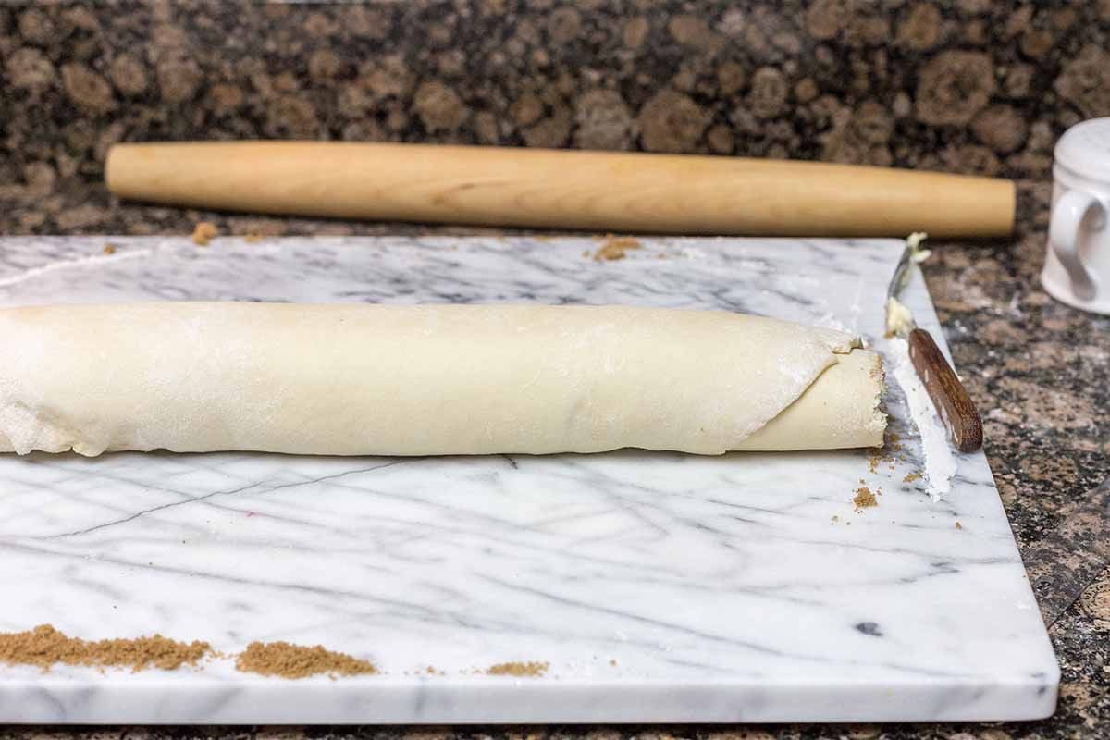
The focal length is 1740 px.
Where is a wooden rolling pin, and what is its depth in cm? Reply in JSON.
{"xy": [565, 188], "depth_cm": 97.4}
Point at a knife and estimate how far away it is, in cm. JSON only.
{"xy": [932, 360], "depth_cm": 80.9}
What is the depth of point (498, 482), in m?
0.768
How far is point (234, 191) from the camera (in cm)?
100.2
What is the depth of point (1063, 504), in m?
0.774
